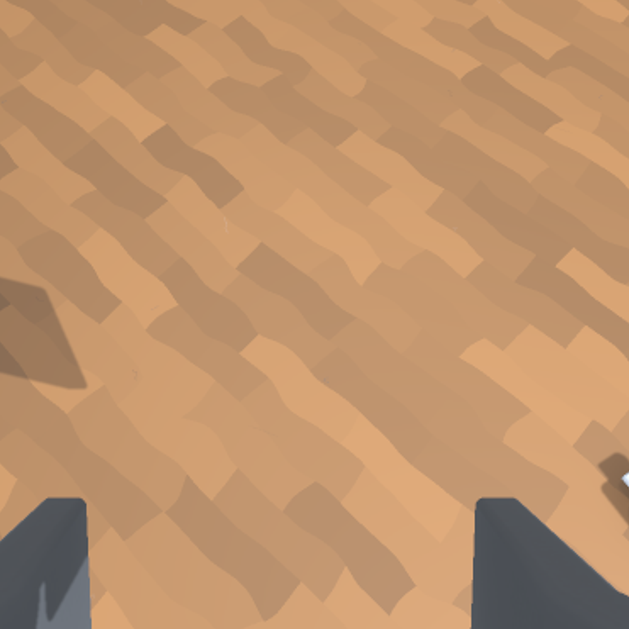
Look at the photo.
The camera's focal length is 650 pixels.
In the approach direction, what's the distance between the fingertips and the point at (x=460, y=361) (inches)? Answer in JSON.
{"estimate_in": 3.8}
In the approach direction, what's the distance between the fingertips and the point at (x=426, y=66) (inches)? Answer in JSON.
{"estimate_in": 6.3}
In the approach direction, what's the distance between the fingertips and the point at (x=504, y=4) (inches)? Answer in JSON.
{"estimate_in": 7.1}
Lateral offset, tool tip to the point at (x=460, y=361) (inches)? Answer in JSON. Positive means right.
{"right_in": 2.1}
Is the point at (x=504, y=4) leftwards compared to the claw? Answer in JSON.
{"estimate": false}
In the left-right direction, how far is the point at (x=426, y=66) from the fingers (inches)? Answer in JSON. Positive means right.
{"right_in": 2.1}
